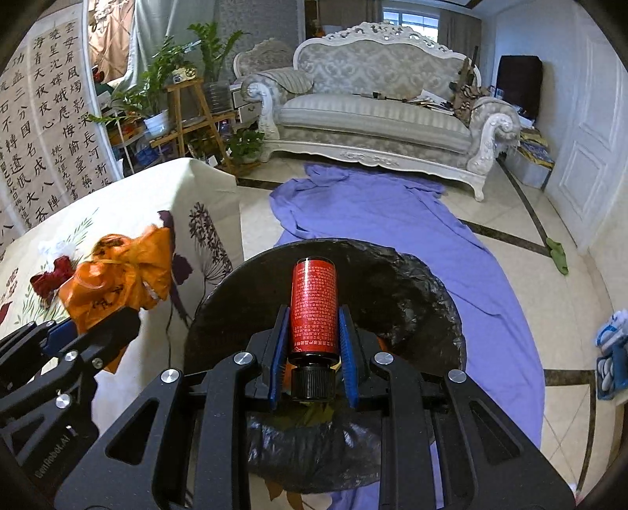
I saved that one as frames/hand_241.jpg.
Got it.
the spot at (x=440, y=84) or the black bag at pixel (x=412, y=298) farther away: spot at (x=440, y=84)
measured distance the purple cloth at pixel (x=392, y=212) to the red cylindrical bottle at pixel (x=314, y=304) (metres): 1.21
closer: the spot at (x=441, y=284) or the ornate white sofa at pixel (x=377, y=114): spot at (x=441, y=284)
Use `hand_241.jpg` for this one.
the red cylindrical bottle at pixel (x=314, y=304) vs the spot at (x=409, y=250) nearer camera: red cylindrical bottle at pixel (x=314, y=304)
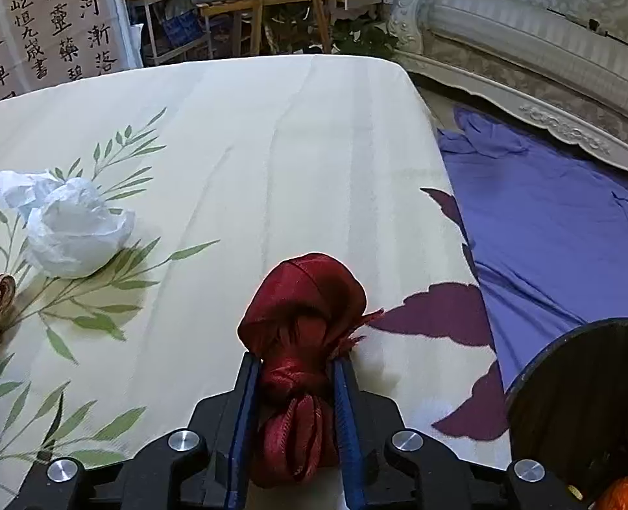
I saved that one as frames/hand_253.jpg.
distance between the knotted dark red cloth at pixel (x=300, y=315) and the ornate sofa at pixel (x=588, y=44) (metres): 1.56
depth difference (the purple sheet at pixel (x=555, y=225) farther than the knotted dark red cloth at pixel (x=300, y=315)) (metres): 0.95
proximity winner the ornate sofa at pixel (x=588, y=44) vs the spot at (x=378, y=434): spot at (x=378, y=434)
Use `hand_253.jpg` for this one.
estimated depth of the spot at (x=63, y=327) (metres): 0.14
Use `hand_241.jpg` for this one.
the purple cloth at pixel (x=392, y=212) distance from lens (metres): 1.22
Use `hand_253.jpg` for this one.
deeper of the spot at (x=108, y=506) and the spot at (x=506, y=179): spot at (x=506, y=179)
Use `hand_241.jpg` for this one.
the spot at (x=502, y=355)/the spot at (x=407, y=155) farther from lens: spot at (x=407, y=155)
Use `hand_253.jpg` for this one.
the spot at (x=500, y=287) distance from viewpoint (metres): 0.92
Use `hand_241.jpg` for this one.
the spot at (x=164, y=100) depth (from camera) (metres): 1.01
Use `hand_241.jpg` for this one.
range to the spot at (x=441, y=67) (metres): 1.29
